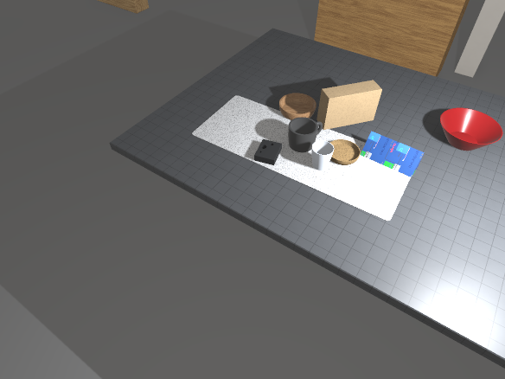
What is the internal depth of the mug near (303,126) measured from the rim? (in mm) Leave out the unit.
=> 63
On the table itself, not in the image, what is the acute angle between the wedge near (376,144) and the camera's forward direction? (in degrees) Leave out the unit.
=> 54
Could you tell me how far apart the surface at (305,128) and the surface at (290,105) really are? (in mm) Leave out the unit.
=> 152
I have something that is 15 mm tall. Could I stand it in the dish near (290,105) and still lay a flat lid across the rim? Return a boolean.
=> true
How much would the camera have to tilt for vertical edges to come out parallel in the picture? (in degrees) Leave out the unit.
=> 48
